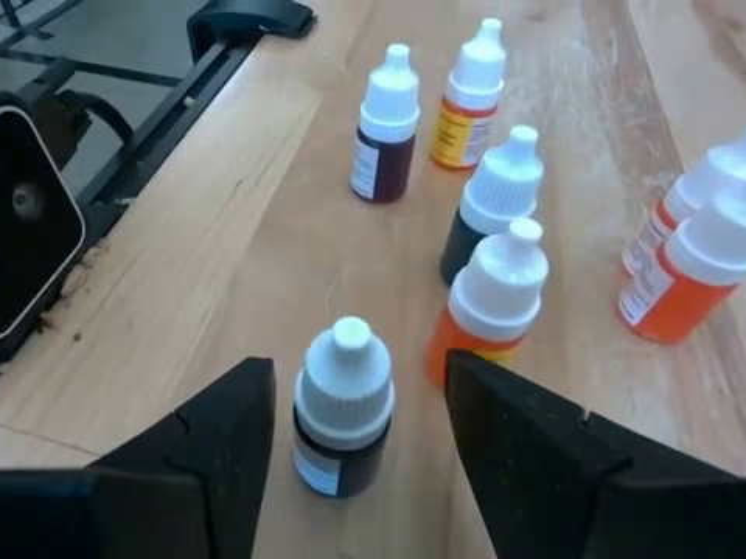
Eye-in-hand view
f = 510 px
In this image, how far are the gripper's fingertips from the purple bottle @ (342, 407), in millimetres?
31 millimetres
